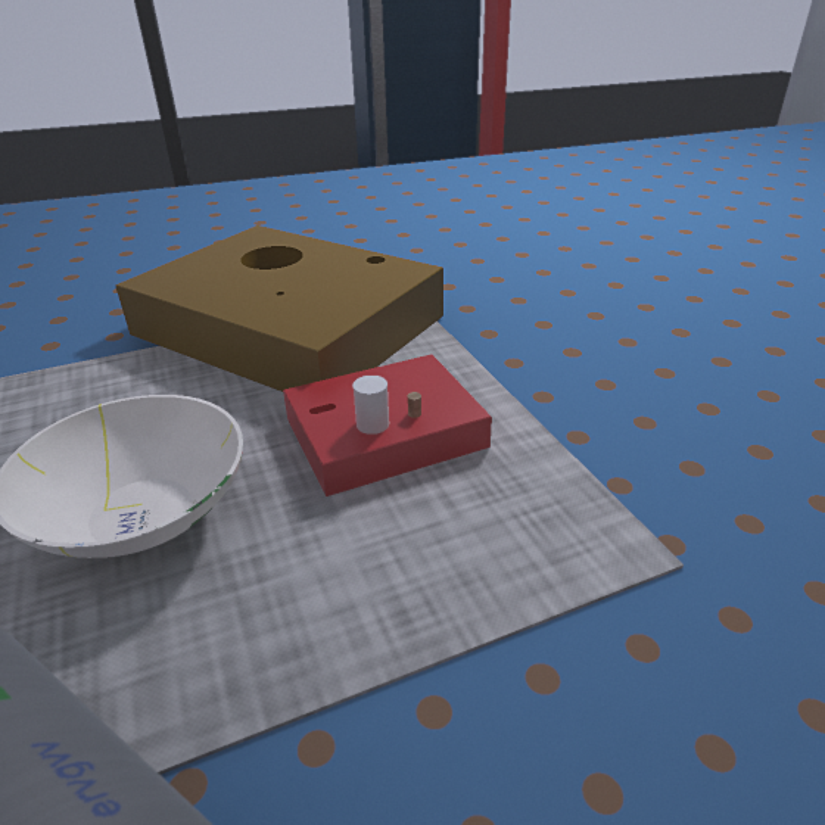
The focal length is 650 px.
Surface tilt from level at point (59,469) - 47 degrees
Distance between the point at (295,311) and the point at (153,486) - 0.116 metres
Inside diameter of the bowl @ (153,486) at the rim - 0.086 metres
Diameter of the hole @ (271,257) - 0.038 metres
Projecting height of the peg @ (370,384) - 0.020 metres
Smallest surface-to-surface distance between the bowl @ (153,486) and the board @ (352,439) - 0.028 metres
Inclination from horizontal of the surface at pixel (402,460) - 90 degrees
